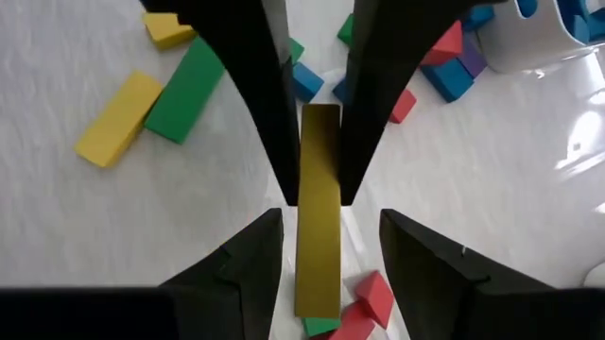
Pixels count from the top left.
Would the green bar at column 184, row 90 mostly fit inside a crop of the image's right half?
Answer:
no
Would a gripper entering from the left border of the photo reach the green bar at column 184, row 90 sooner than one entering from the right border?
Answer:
yes
